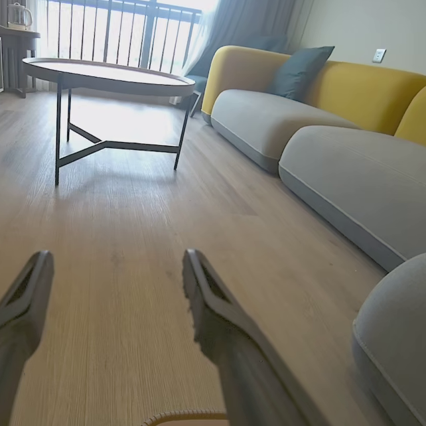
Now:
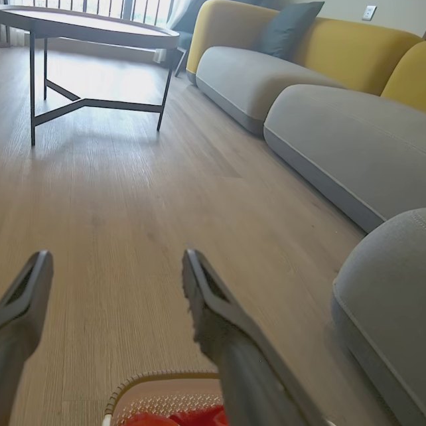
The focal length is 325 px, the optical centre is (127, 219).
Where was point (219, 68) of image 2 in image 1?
[234, 109]
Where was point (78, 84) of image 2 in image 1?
[98, 126]
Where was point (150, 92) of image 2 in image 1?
[168, 133]
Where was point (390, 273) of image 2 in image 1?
[408, 314]
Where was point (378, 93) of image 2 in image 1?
[391, 132]
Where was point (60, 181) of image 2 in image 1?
[82, 219]
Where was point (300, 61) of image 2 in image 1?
[312, 102]
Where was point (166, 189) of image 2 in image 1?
[184, 227]
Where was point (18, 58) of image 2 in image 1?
[43, 102]
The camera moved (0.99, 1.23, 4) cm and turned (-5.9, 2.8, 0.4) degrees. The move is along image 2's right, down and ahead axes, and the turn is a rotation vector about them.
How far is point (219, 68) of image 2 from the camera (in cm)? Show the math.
Match in image 1: (234, 109)
Lens distortion: small
Without the rotation = (234, 109) rotated by (5.9, -2.8, -0.4) degrees = (220, 71)
Shift in y = 71 - 68 = 3 px, too small to triangulate
Depth: about 219.8 cm
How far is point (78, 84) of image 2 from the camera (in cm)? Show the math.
Match in image 1: (98, 126)
Lens distortion: small
Without the rotation = (98, 126) rotated by (5.9, -2.8, -0.4) degrees = (80, 88)
Shift in y = 88 - 84 = 4 px, too small to triangulate
Depth: about 218.9 cm
